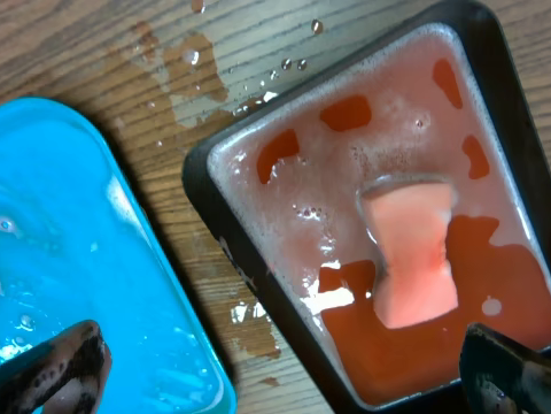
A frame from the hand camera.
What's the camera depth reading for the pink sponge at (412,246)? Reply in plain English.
From where the picture was taken, the pink sponge at (412,246) is about 229 mm away.

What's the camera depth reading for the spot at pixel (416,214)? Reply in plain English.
From where the picture was taken, the spot at pixel (416,214) is about 222 mm away.

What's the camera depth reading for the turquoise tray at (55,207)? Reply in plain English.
From where the picture was taken, the turquoise tray at (55,207) is about 274 mm away.

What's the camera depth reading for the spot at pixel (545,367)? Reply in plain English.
From where the picture was taken, the spot at pixel (545,367) is about 67 mm away.

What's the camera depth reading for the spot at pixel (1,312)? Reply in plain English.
From where the picture was taken, the spot at pixel (1,312) is about 310 mm away.

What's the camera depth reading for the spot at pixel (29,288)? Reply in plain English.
From where the picture was taken, the spot at pixel (29,288) is about 300 mm away.

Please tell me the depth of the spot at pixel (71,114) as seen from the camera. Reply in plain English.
The depth of the spot at pixel (71,114) is 238 mm.

